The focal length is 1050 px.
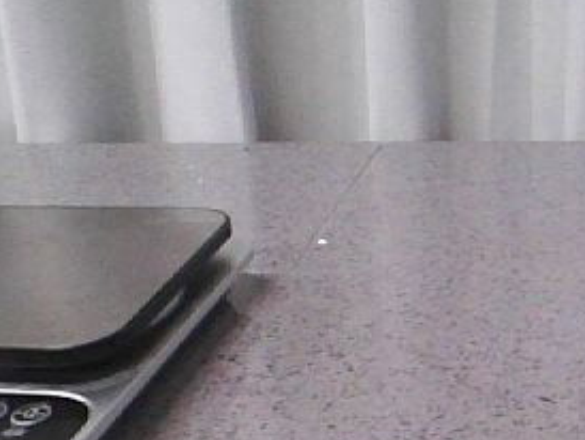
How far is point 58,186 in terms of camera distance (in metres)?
0.679

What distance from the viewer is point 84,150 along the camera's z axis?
76.4cm

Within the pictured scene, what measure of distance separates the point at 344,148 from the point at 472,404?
377 mm

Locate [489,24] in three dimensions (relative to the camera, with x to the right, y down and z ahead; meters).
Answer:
(0.137, -0.135, 0.727)

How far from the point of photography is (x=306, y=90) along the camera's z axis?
0.782 meters

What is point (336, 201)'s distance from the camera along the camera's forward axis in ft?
2.005

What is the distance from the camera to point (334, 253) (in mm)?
523

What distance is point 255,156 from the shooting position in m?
0.722

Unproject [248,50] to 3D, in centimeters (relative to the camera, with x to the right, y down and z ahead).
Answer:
(-3.1, -12.1, 76.8)

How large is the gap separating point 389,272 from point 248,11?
326 millimetres

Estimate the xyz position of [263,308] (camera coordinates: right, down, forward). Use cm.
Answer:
(-1.3, 3.9, 46.4)

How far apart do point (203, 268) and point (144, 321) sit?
0.067 meters

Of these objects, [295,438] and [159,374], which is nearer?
[295,438]

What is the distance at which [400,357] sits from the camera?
0.406 metres

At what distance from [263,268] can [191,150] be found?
252 millimetres

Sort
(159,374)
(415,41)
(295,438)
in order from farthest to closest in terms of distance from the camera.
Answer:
1. (415,41)
2. (159,374)
3. (295,438)

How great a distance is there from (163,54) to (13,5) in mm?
108

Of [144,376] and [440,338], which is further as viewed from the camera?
[440,338]

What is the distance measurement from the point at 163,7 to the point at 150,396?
17.11 inches

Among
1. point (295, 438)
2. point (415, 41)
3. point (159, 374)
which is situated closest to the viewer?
point (295, 438)

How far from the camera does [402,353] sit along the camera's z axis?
1.345 feet

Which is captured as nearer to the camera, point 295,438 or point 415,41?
point 295,438

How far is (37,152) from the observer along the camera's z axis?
2.513 feet
